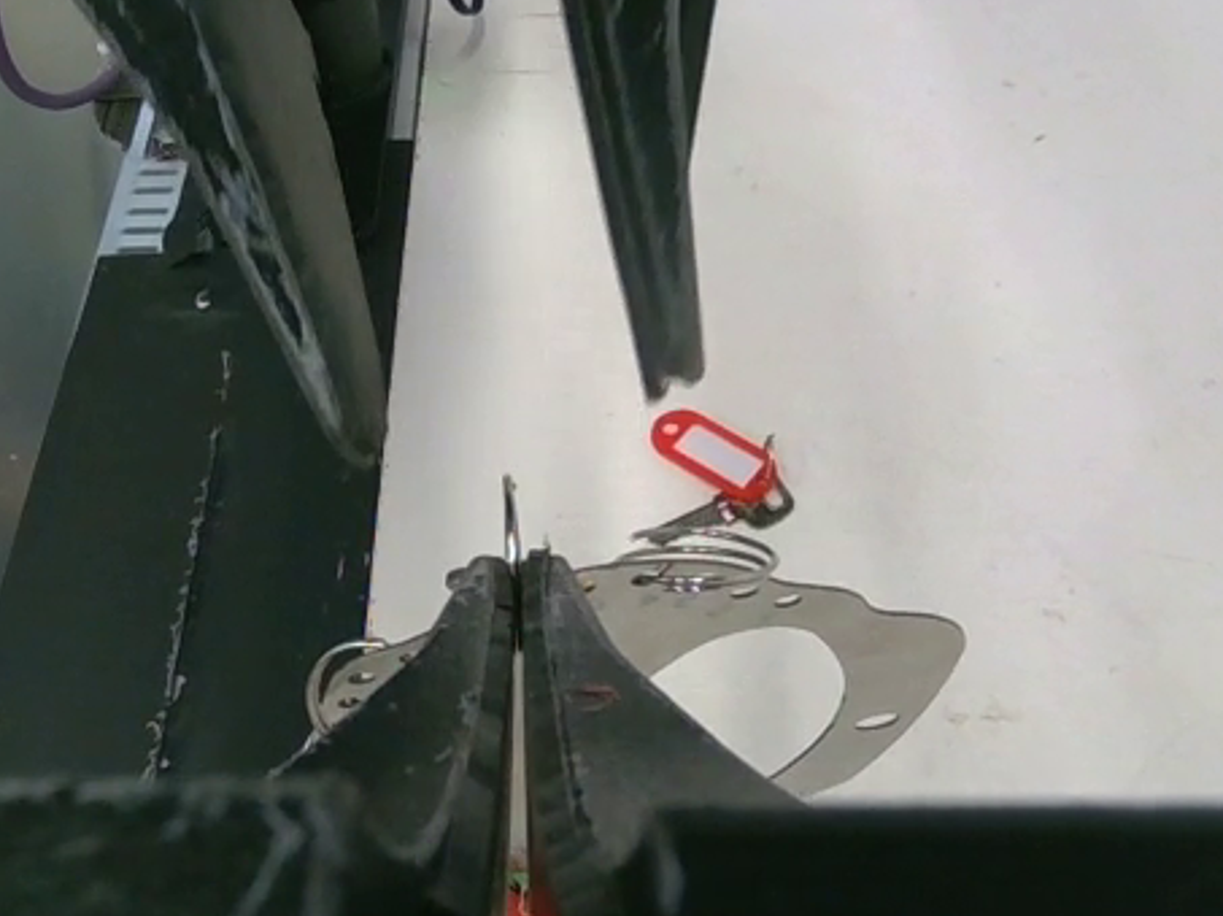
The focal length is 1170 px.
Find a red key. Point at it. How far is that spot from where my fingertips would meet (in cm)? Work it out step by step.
Where the fingertips would meet: pixel (521, 582), depth ~ 14.9 cm
Red key: pixel (692, 439), depth ~ 43.1 cm
Forward = object depth - fingertip depth = 43.1 - 14.9 = 28.2 cm
Right of the fingertips ~ 6.1 cm
Down from the fingertips ~ -1.9 cm
Straight-line distance = sqrt(forward**2 + right**2 + down**2) = sqrt(28.2**2 + 6.1**2 + (-1.9)**2) = 28.9 cm
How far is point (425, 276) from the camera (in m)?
0.480
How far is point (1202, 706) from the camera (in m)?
0.372
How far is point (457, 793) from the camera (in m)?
0.076
